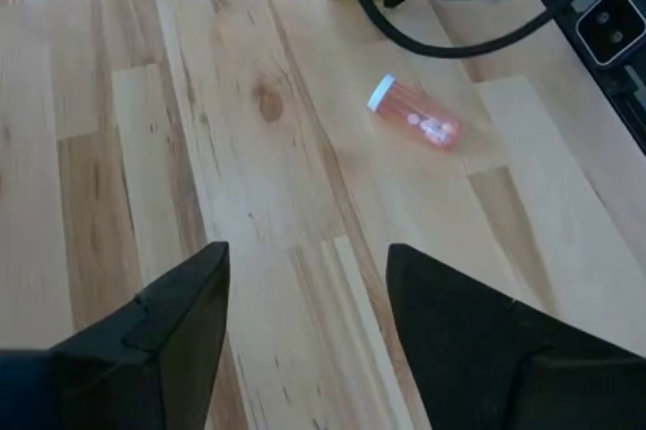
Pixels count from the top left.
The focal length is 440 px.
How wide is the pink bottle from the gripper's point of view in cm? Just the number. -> 3.0
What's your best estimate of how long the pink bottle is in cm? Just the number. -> 6.8
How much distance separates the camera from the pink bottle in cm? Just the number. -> 31.5
